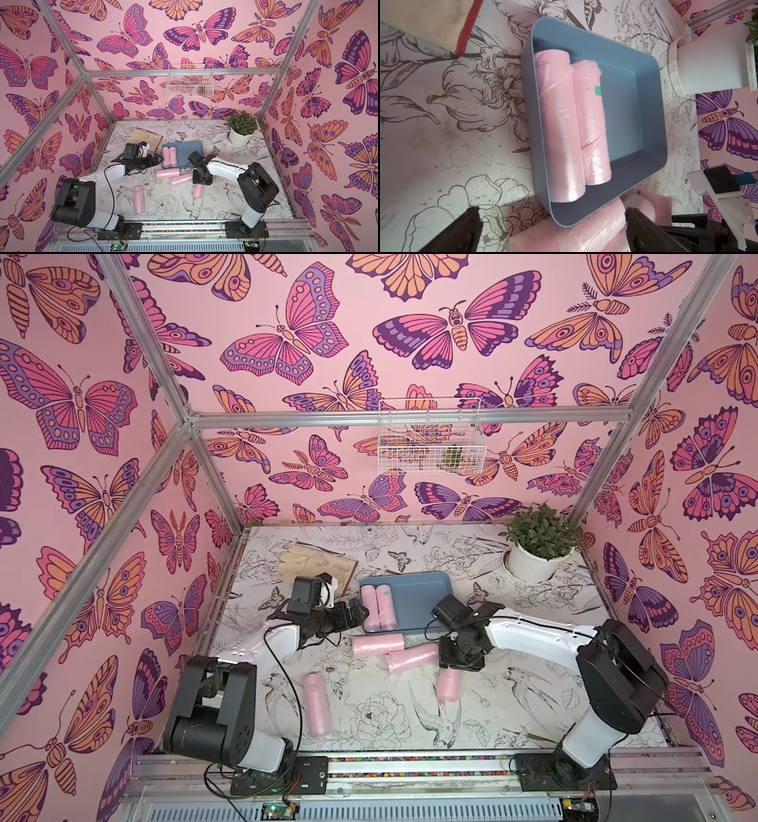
Determine the left-right offset of the slate-blue storage box @ (626, 119) from the fingertips. In m, please.

right by 0.130 m

is the loose roll @ (567, 241) on the gripper's right side
(Y/N)

Y

Project the fingertip-to-slate-blue storage box @ (626, 119) vector onto the approach axis: how long is it in m?

0.194 m

what's the forward distance to the loose roll @ (567, 241) from the fingertips along the tool axis
In m, please.

0.017 m

